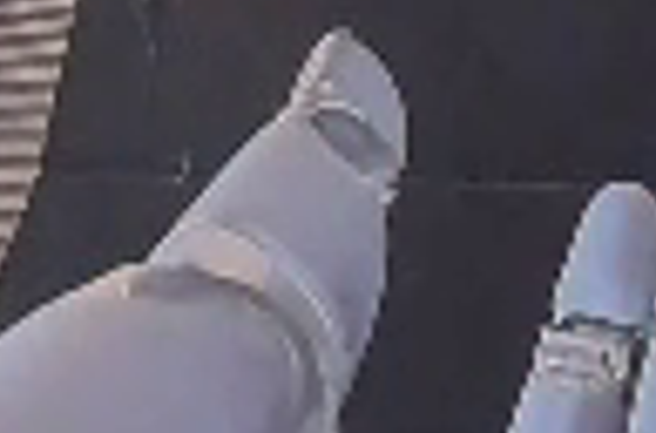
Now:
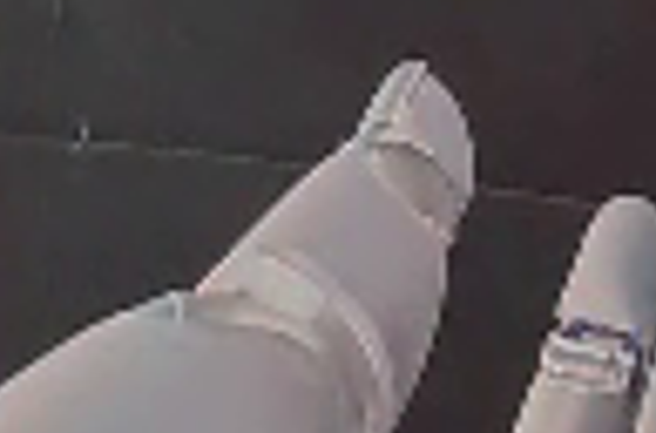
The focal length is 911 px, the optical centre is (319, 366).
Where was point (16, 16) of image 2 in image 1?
[110, 54]
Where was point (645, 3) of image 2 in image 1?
out of view
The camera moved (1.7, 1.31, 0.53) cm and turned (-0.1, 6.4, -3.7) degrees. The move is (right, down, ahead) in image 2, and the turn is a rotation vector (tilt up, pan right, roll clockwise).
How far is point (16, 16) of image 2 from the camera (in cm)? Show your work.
In image 1: (110, 54)
Lens distortion: too large to triangulate
Depth by eye ≈ 119.4 cm
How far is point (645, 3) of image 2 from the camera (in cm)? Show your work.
In image 1: out of view, so can't triangulate
Depth by eye ≈ 79.9 cm
